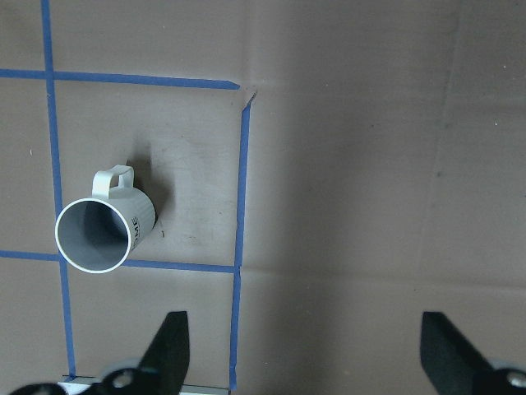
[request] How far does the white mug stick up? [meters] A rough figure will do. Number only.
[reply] 0.09
